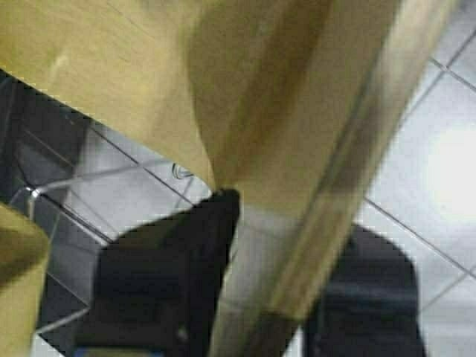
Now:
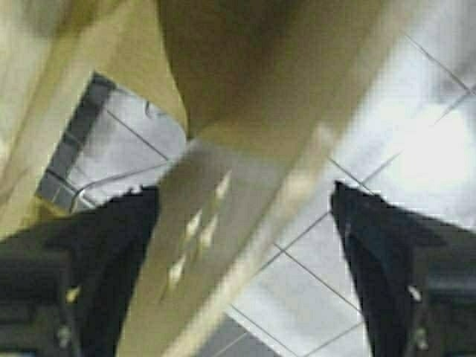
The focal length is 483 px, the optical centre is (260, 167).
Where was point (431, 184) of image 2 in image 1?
[438, 193]
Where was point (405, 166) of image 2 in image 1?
[407, 175]
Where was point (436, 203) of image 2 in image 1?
[445, 214]
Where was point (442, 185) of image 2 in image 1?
[449, 193]
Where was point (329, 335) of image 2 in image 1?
out of view
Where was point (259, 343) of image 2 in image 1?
out of view
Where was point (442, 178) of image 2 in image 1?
[448, 185]
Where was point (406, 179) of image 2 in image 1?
[409, 189]
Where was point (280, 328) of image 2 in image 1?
out of view
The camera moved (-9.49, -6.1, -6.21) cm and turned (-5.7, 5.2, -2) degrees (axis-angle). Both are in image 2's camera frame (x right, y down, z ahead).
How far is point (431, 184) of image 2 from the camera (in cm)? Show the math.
In image 1: (438, 193)
Lens distortion: small
Without the rotation = (438, 193) rotated by (5.7, -5.2, 2) degrees = (389, 150)
Parallax in x = 389 - 431 = -42 px
Pixels from centre = 389 - 260 = 129 px
Depth = (focal length · move right - pixels from centre · move ahead) / parallax = (483 · (-9.49) - 129 · (-6.21)) / (-42) = (-4583.67 - (-801.09)) / (-42) = -3782.58 / (-42) = 90.1 cm
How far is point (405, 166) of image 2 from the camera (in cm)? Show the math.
In image 1: (407, 175)
Lens distortion: small
Without the rotation = (407, 175) rotated by (5.7, -5.2, 2) degrees = (361, 131)
Parallax in x = 361 - 405 = -44 px
Pixels from centre = 361 - 260 = 101 px
Depth = (focal length · move right - pixels from centre · move ahead) / parallax = (483 · (-9.49) - 101 · (-6.21)) / (-44) = (-4583.67 - (-627.21)) / (-44) = -3956.46 / (-44) = 89.9 cm
